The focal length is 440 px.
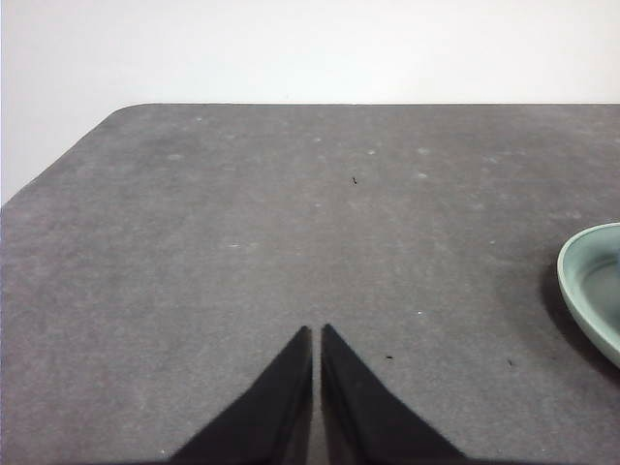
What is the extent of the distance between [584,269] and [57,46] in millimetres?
707

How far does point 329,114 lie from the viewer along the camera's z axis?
655 mm

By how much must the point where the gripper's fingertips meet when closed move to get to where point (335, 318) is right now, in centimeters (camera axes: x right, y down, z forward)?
(1.1, 2.8, 17.4)

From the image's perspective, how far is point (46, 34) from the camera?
2.031 feet

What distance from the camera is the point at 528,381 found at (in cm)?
25.6

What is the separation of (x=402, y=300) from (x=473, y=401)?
3.35 inches

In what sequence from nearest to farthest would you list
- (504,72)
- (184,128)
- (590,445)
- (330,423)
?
(330,423) → (590,445) → (184,128) → (504,72)

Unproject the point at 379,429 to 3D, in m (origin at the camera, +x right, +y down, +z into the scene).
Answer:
(0.010, 0.033, 0.073)

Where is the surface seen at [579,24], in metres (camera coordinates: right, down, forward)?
(0.373, -0.296, 0.625)

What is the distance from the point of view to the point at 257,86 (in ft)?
2.187

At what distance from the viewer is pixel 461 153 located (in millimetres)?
533

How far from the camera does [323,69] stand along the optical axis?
0.654m

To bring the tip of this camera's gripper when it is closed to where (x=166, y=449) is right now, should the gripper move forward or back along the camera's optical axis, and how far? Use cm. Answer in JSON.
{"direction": "forward", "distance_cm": 9.7}

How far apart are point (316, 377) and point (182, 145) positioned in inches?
15.28

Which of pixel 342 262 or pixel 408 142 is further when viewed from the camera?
pixel 408 142

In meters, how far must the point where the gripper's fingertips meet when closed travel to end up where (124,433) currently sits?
0.161

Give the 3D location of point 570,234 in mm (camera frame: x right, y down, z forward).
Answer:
(220, 2, 384)

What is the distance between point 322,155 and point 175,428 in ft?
1.198

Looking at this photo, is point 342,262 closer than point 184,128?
Yes

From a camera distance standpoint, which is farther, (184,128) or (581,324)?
(184,128)

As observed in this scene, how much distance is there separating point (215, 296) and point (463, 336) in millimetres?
171

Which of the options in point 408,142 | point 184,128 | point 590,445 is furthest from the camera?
point 184,128

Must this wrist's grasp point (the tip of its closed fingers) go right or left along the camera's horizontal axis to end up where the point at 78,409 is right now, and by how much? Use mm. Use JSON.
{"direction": "left", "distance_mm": 129}

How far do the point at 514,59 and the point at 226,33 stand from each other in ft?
1.382

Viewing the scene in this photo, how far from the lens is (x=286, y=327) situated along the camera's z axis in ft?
0.947

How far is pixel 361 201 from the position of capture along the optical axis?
43.1 cm

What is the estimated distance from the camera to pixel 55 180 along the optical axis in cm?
46.4
